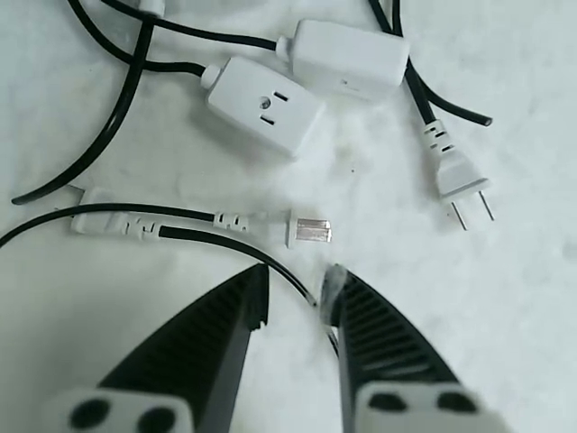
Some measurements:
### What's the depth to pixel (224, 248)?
about 19.7 cm

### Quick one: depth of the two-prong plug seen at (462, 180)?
about 19.0 cm

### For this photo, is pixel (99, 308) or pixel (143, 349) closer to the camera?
pixel (143, 349)

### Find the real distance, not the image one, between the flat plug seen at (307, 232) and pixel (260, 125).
about 5.6 cm

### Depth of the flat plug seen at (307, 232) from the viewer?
about 19.8 cm

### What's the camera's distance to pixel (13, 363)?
about 19.6 cm

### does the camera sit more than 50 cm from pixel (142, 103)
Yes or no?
no

